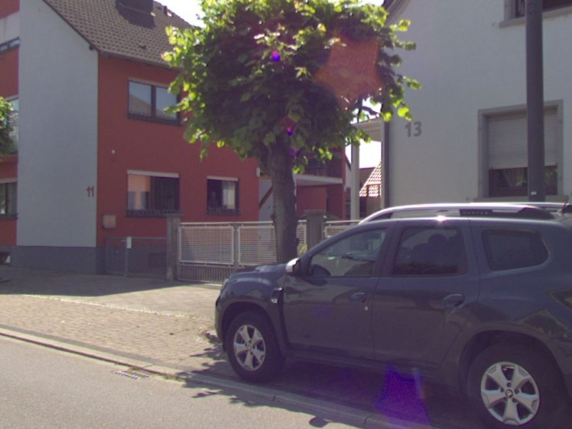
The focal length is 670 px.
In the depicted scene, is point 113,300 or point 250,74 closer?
point 250,74

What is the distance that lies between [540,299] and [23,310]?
977cm

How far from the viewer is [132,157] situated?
1951 centimetres

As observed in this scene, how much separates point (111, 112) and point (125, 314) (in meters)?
9.30

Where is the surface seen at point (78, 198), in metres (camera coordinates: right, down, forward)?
(-5.93, -0.45, 19.20)

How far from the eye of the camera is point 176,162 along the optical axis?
20.7m

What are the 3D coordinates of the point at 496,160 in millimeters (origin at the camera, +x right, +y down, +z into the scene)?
(3427, -859, 10808)

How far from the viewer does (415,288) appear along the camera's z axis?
5.32 metres

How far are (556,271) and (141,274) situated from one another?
14085 millimetres

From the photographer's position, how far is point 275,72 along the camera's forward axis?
8.33 meters

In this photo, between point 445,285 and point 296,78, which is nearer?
point 445,285

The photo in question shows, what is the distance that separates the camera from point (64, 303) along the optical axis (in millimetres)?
12515

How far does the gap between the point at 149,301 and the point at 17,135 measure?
11.7 meters

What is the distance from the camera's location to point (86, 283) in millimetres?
16655

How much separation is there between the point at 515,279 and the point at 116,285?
1244cm

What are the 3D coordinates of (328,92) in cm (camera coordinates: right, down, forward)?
(52, -147, 824)

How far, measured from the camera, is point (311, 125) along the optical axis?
27.7 ft

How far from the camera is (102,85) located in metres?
18.8

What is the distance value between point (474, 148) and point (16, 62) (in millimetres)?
16644

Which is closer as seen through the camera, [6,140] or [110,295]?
[110,295]

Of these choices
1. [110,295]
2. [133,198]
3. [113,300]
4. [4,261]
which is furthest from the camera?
[4,261]

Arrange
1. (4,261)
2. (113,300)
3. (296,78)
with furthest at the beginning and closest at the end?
(4,261) → (113,300) → (296,78)

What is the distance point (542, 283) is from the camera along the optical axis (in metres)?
4.66
